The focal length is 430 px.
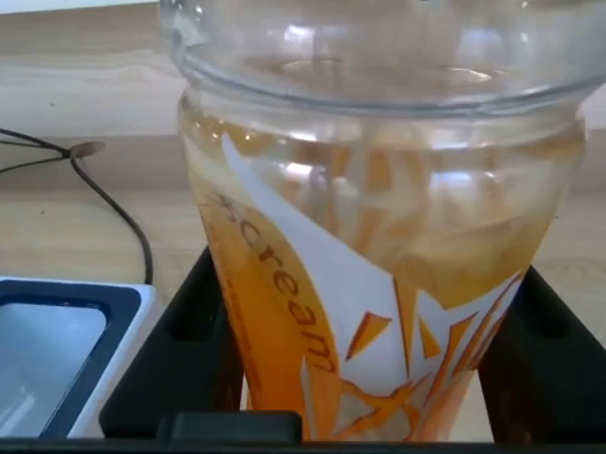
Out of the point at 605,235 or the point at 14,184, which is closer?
the point at 605,235

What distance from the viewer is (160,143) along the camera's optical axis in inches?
19.93

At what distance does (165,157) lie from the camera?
47.7 centimetres

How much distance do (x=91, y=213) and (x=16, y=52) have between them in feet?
0.84

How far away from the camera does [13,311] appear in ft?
0.66

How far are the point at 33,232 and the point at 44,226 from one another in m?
0.01

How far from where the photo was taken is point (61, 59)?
0.50m

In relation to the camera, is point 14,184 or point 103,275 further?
point 14,184

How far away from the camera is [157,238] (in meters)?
0.35

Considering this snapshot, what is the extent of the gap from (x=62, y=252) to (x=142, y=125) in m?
0.23

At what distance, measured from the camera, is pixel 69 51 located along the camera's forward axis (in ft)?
1.62

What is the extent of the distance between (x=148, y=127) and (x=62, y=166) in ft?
0.35

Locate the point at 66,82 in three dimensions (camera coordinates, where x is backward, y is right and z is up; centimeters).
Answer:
(-52.1, -28.3, 17.4)

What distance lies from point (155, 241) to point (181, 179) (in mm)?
99

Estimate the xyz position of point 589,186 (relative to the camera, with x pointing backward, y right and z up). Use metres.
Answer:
(-0.330, 0.233, 0.033)

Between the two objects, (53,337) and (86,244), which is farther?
(86,244)

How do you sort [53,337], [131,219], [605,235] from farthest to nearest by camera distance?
1. [131,219]
2. [605,235]
3. [53,337]

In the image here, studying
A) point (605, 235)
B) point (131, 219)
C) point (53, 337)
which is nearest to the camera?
point (53, 337)

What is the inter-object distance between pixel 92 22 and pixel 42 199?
0.20 metres

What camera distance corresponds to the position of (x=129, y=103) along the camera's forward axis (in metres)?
0.52

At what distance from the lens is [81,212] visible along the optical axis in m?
0.41

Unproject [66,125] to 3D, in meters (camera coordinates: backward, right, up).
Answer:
(-0.563, -0.306, 0.132)

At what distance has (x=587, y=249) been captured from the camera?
275 mm
